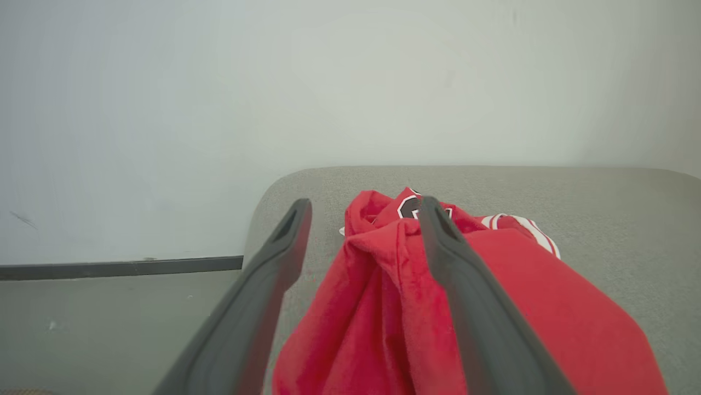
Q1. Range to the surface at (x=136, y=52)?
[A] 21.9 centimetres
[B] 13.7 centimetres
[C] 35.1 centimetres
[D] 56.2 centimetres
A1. C

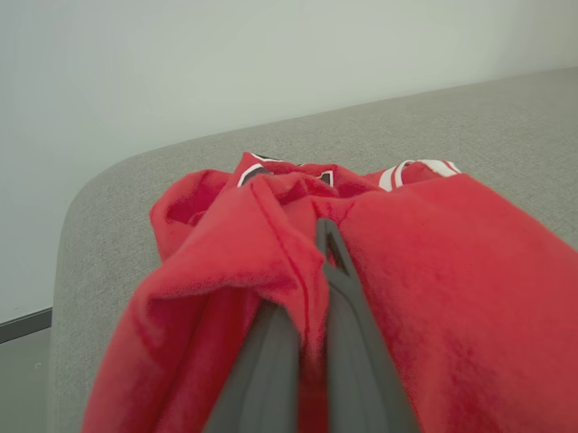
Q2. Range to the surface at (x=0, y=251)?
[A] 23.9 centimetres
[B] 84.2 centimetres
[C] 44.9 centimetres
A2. C

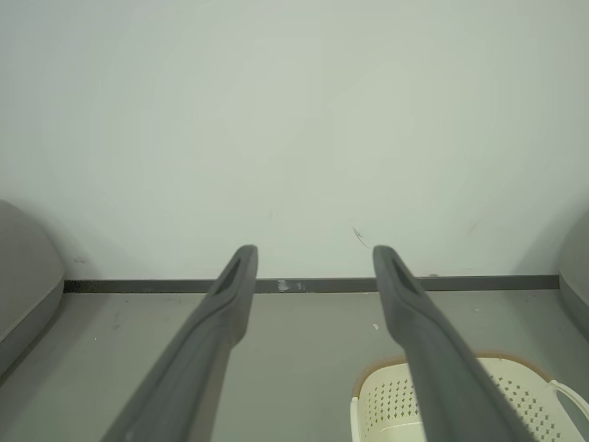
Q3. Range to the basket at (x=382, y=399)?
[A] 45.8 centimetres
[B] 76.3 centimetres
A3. A

